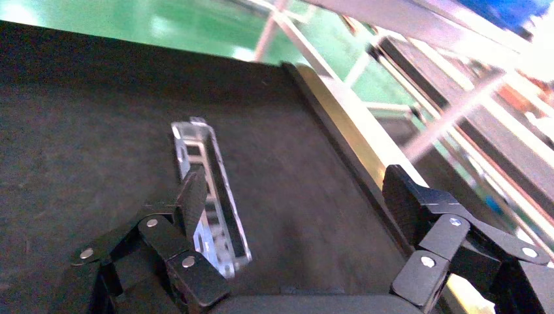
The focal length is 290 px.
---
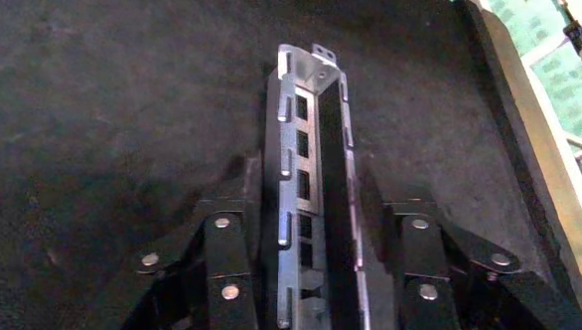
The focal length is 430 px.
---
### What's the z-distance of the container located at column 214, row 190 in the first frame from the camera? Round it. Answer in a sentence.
The camera is 9 inches from the container located at column 214, row 190 in the first frame.

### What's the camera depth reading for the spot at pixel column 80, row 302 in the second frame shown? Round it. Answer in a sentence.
Its depth is about 5 inches.

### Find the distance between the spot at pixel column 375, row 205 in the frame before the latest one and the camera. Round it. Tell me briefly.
Estimated at 13 inches.

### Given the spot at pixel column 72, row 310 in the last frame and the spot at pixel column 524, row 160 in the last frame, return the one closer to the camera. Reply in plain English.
the spot at pixel column 72, row 310 in the last frame

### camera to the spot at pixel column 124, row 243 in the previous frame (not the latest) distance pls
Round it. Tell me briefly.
Estimated at 4 inches.

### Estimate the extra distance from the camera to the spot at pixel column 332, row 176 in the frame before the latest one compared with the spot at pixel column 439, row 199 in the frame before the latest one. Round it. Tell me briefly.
Estimated 8 inches.

